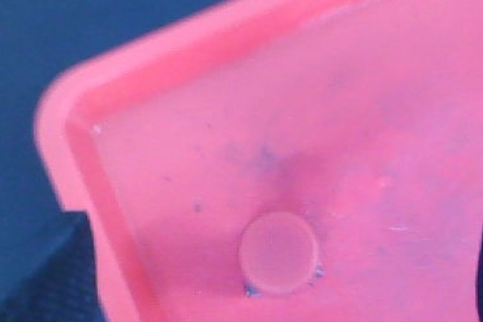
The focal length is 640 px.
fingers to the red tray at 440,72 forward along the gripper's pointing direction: 29 centimetres
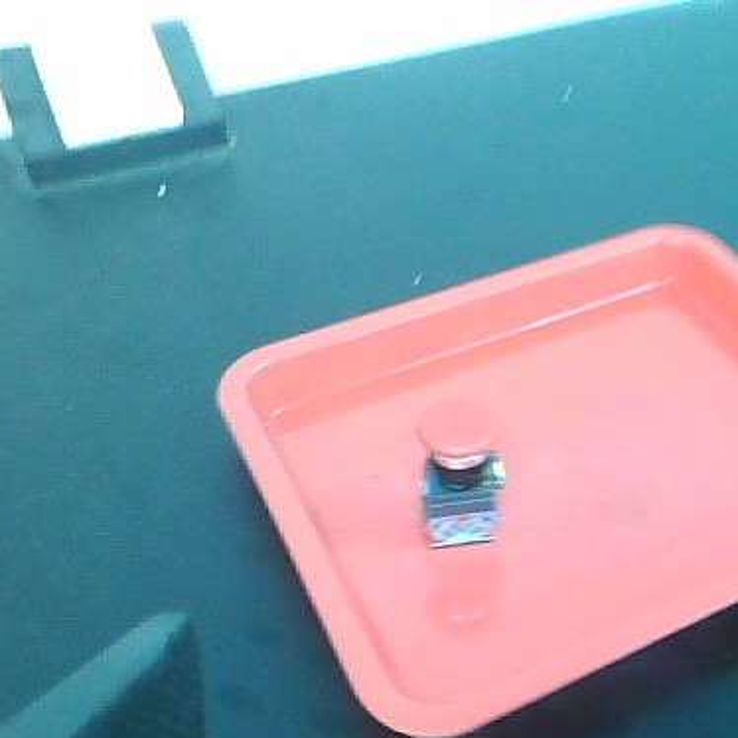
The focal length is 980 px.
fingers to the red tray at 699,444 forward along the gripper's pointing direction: 41 centimetres
